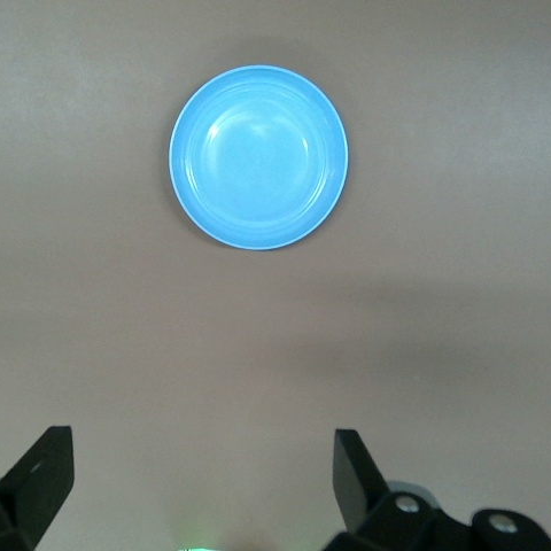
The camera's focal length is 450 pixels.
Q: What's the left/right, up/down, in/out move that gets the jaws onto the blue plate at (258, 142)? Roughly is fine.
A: 0.04 m right; 0.17 m up; 0.36 m forward.
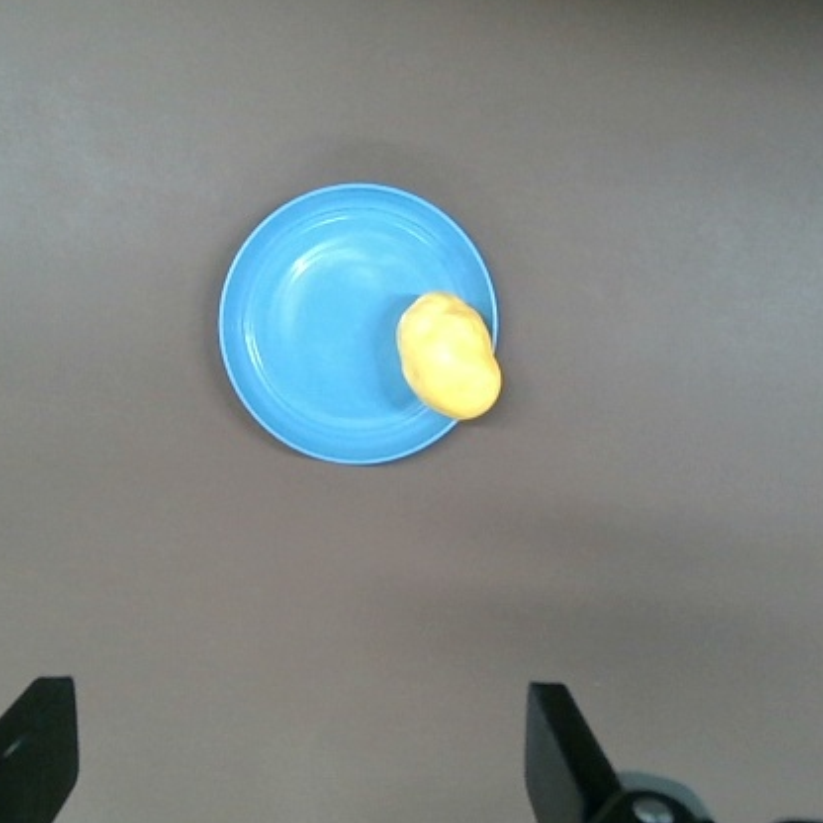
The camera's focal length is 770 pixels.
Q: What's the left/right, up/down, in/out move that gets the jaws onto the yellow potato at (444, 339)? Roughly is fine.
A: 0.07 m right; 0.07 m up; 0.36 m forward.
